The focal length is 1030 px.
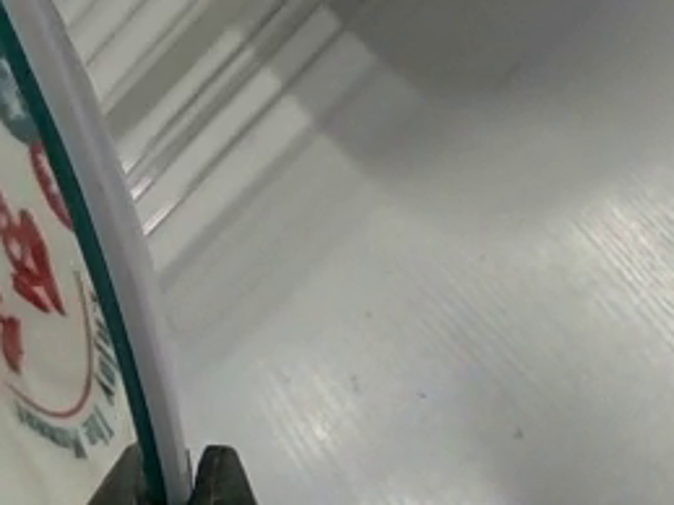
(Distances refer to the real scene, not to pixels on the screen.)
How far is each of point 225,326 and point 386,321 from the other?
0.086m

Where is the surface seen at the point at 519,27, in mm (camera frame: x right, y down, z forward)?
(79, -99, 475)

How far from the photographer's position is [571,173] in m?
0.441

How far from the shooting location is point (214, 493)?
0.377ft

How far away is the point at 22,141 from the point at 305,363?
1.074 ft

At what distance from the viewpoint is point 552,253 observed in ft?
1.420

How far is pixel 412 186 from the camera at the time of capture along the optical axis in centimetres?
47.4

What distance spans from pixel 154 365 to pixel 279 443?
346 mm

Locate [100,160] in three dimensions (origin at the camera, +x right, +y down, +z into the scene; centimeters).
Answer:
(-2.9, -1.1, 12.2)

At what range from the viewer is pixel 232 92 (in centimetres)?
54.0

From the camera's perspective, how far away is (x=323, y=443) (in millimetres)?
452

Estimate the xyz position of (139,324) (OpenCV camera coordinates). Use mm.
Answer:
(-24, 9, 123)

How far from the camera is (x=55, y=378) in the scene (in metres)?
0.180

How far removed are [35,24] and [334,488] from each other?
35.1 centimetres

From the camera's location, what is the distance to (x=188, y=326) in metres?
0.507

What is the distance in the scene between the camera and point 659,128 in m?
0.430
